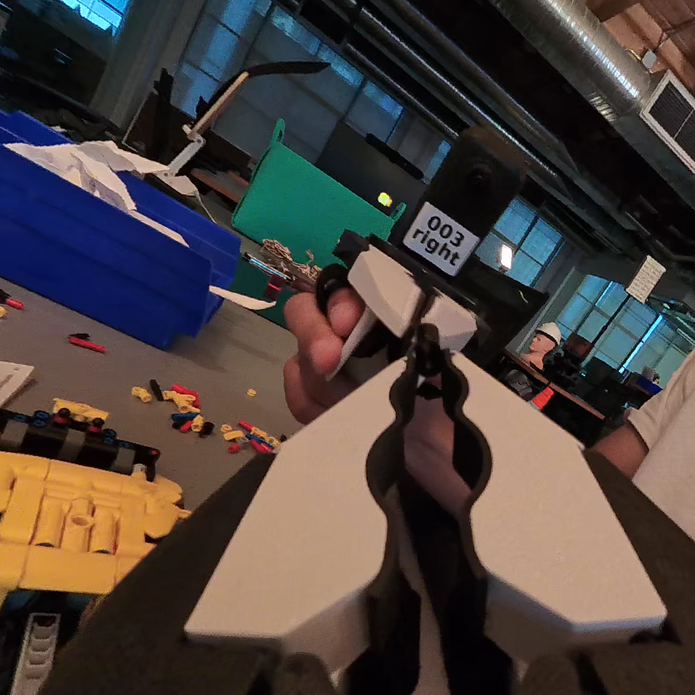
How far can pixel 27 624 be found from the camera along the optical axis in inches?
6.30

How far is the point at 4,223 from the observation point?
1.521ft

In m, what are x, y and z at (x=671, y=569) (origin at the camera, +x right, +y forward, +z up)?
(0.048, 0.061, -0.033)

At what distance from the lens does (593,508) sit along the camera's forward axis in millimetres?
74

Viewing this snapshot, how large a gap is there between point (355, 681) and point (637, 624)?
0.235 meters

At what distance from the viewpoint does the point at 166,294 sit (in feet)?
1.586

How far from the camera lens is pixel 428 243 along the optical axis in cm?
30.6

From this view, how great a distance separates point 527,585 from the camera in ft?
0.205

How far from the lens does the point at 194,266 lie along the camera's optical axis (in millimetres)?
472

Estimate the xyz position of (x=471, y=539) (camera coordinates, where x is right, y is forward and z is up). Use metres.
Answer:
(0.020, 0.072, -0.031)

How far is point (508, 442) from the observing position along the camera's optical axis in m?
0.092

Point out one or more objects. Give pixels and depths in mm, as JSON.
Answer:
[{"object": "green bin", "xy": [308, 199], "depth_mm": 1433}]

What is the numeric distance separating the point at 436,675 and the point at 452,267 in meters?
0.251

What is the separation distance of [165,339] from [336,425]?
429 millimetres
